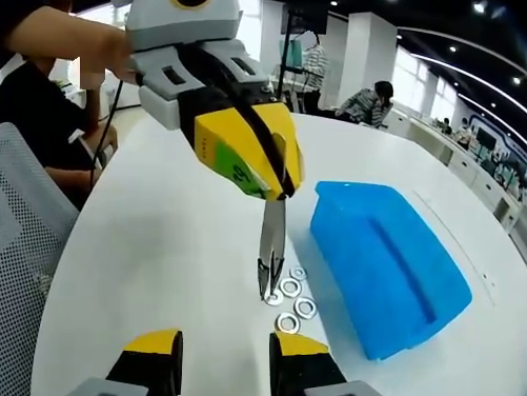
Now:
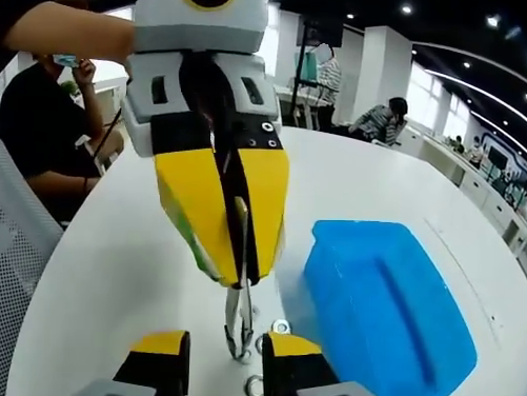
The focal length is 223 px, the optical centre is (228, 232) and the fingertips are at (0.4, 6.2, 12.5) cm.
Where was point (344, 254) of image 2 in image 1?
[346, 210]
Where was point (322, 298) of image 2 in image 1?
[329, 249]
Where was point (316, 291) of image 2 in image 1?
[322, 243]
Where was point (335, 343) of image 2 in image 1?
[344, 284]
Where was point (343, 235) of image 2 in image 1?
[344, 194]
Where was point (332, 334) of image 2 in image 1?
[342, 276]
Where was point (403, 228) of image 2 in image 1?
[396, 192]
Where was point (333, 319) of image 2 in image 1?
[341, 266]
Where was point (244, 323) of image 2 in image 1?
[274, 253]
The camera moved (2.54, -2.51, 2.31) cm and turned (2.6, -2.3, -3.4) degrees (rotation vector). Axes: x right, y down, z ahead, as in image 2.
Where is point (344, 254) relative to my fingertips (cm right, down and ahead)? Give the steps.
Same point in image 1: (346, 210)
Lens distortion: too large to triangulate
Estimated depth ≈ 19.4 cm
Right of the camera ≈ 11.2 cm
Down from the camera ≈ 2.1 cm
From the fingertips = (right, down, depth) - fingertips = (11.2, 2.1, 19.4) - (0.4, 6.2, 12.5) = (10.8, -4.1, 6.9) cm
Between the fingers? no
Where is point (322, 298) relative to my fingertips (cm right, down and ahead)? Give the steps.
Same point in image 1: (329, 249)
Lens distortion: too large to triangulate
Estimated depth ≈ 16.1 cm
Right of the camera ≈ 7.5 cm
Down from the camera ≈ 5.3 cm
From the fingertips = (right, down, depth) - fingertips = (7.5, 5.3, 16.1) - (0.4, 6.2, 12.5) = (7.1, -0.9, 3.6) cm
Between the fingers? no
